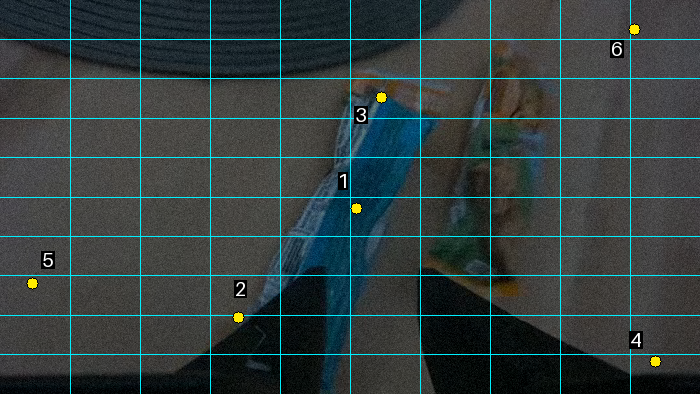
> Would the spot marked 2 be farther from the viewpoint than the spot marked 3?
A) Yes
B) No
B) No
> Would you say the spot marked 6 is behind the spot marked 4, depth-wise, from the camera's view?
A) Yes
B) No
A) Yes
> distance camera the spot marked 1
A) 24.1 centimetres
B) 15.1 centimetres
B) 15.1 centimetres
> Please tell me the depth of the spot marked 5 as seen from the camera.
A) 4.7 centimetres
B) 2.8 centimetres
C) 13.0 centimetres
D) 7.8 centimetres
C) 13.0 centimetres
